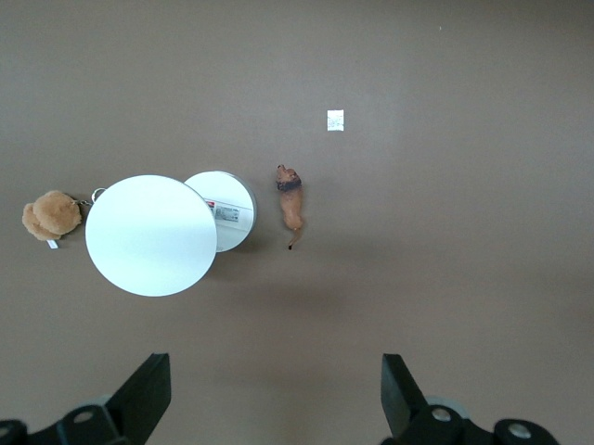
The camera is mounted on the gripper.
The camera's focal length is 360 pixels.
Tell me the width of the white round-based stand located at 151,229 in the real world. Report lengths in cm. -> 11.8 centimetres.
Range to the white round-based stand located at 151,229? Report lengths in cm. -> 33.2 centimetres.
